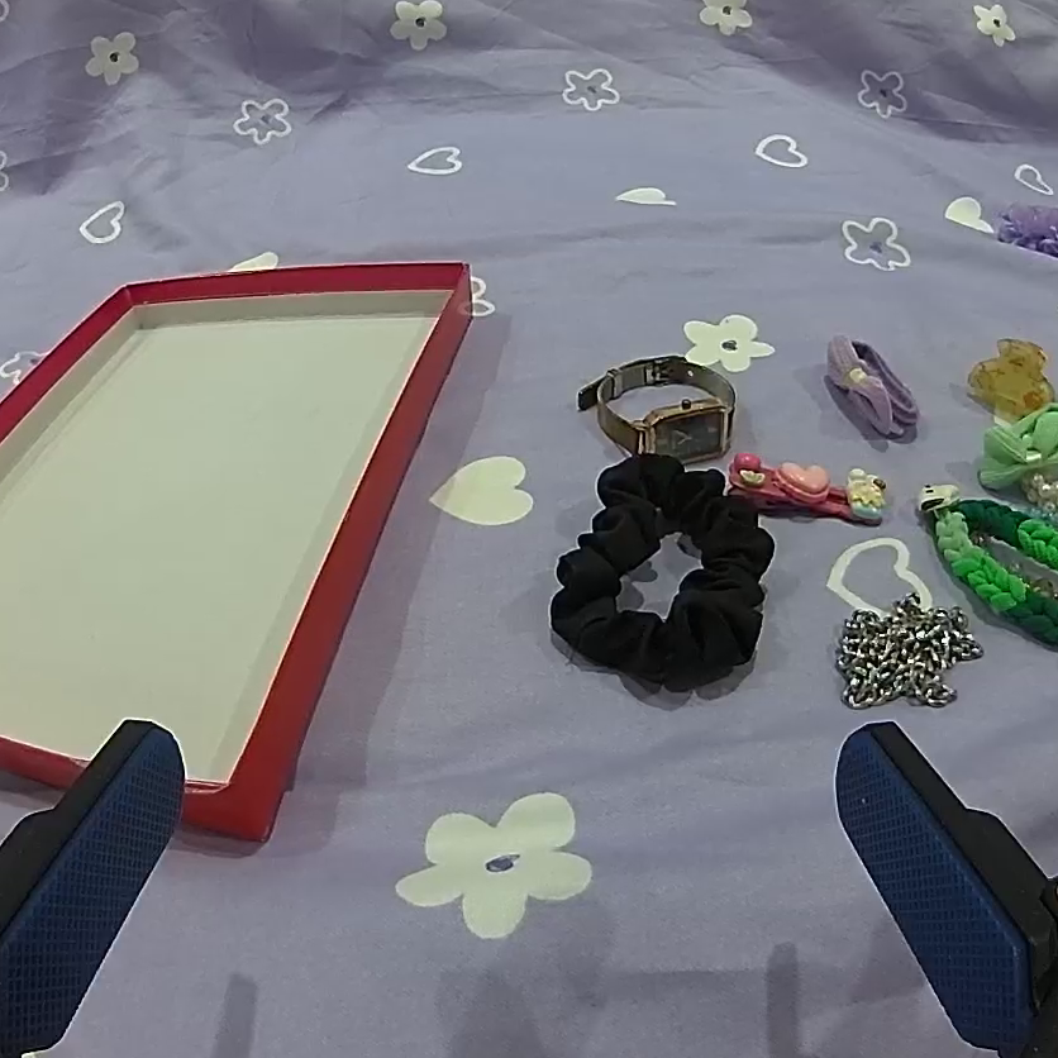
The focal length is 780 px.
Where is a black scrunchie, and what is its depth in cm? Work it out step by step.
Position in the image: (711, 624)
Endpoints: (578, 542), (762, 603)
Span in pixels = √((762 − 578)² + (603 − 542)²) = 194 px
Physical span ≈ 5.5 cm
Distance from the camera = focal length × physical span / span in pixels = 780 × 5.5 / 194 = 22.1 cm
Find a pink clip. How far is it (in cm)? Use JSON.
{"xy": [789, 487], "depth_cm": 26.1}
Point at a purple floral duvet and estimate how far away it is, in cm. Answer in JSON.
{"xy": [557, 1006], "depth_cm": 13.1}
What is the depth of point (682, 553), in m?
0.251
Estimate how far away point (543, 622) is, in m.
0.233
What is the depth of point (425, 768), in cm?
19.6
